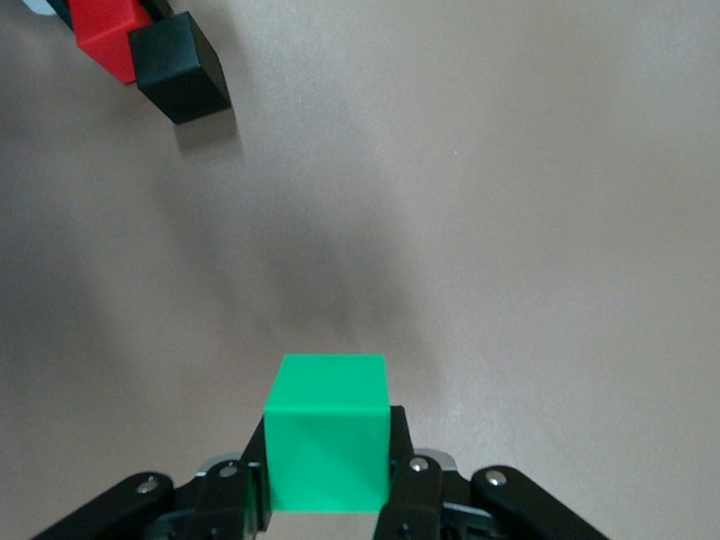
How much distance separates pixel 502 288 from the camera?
23.6cm

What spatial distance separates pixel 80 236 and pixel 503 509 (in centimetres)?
25.6

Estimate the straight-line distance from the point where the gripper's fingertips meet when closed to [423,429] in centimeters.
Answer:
8.2

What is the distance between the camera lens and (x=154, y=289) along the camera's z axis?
24.3 cm

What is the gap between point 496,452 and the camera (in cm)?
22.7

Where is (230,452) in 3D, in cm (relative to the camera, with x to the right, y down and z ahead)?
(-7.1, 9.7, 23.2)

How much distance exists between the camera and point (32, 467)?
9.26 inches

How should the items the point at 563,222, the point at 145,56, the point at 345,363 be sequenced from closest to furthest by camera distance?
the point at 345,363 → the point at 145,56 → the point at 563,222

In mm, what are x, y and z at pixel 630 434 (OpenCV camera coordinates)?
(140, 85, 225)

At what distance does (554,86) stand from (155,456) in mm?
303

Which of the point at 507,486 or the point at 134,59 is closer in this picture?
the point at 507,486

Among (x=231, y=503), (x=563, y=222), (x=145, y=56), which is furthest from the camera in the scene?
(x=563, y=222)

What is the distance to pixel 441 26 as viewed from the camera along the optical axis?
254 millimetres

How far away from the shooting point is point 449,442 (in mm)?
228

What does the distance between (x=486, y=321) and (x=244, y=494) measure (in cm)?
16.5

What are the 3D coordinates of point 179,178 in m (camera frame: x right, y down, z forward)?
(-0.105, -0.054, 0.249)

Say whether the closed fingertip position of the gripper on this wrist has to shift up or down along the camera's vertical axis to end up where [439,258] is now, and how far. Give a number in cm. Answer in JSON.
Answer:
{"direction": "up", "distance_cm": 6.7}

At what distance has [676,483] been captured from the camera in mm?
222

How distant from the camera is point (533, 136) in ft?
0.802

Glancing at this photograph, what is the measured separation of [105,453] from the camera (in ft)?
0.770

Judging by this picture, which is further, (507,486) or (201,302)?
(201,302)

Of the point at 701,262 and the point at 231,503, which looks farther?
the point at 701,262

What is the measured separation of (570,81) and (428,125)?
3.38 inches

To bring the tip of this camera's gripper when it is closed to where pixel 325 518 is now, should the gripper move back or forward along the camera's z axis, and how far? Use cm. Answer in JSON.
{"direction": "forward", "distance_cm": 6.3}

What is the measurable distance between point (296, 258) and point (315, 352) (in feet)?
0.174

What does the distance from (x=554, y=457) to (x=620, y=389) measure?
5.0 centimetres

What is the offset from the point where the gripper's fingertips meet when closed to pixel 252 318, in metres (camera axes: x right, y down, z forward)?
(-0.050, -0.034, 0.075)
